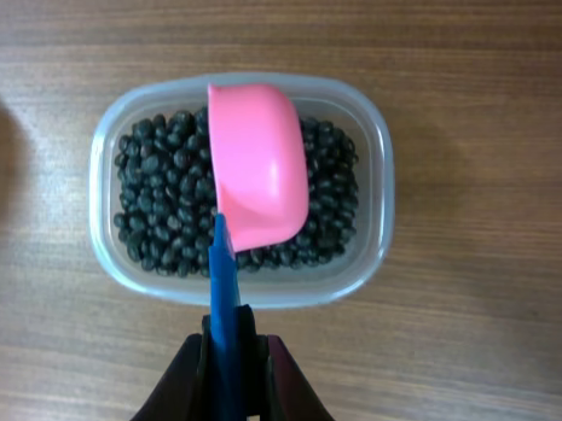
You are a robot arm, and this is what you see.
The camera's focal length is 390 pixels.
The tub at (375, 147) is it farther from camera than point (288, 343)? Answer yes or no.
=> No.
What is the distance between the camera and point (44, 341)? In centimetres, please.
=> 27.9
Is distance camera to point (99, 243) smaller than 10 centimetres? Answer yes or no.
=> No.
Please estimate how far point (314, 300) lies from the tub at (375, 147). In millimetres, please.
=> 83
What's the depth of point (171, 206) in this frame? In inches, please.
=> 8.4
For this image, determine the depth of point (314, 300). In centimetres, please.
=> 20.4
